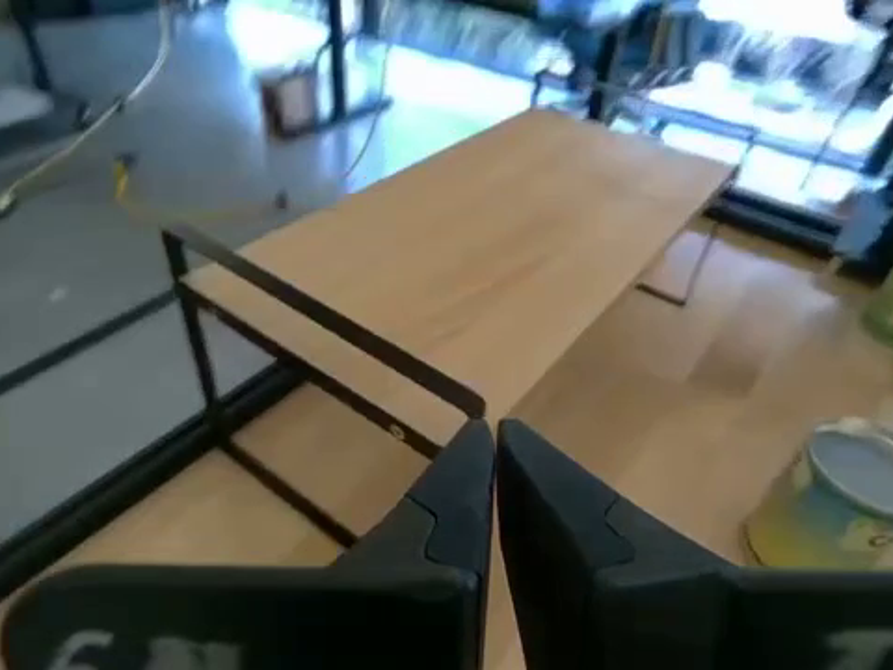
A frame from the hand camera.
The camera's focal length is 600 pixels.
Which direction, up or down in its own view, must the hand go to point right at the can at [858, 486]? Shift down.
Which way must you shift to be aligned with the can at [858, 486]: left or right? Right, I think.
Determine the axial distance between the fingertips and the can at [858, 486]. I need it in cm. The can at [858, 486] is 17.5 centimetres ahead.
